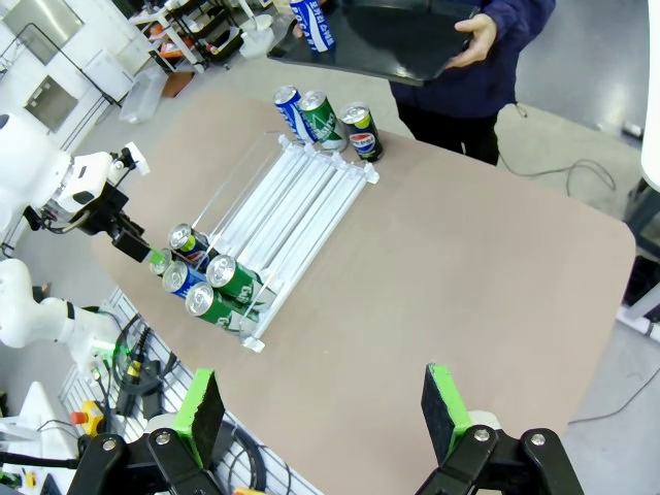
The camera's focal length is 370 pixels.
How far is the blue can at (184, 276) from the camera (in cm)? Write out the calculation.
True size ≈ 4.7 cm
Opposite edges: (174, 293), (190, 267)
Size in pixels = √((190 - 174)² + (293 - 267)²) = 31 px
Depth = focal length × true size / size in pixels = 370 × 4.7 / 31 = 56.1 cm
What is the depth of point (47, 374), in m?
2.22
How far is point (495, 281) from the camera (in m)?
0.52
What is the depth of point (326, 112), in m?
0.66
